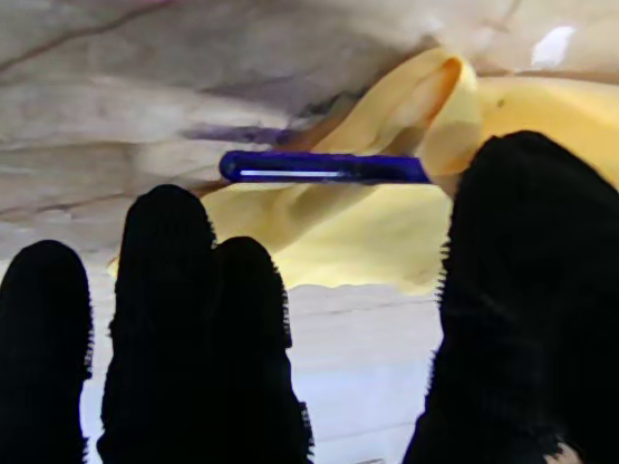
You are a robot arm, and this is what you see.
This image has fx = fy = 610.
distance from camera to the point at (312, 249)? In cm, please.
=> Close to 17.9 cm.
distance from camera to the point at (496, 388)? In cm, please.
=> Close to 11.4 cm.
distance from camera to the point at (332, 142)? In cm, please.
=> Close to 12.3 cm.
